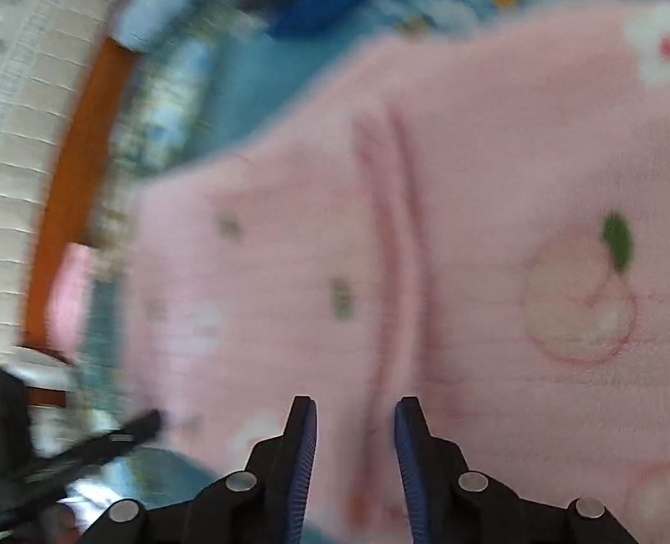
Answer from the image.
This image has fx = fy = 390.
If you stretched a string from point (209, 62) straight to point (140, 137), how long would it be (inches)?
9.1 in

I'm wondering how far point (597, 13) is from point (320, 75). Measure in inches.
7.7 in

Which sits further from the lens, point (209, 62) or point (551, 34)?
point (209, 62)

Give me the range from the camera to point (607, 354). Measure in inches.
4.4 in

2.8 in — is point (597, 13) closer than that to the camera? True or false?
false

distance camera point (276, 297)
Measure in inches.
9.6 in

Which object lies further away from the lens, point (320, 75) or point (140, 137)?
point (140, 137)

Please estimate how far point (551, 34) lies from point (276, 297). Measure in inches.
8.6 in

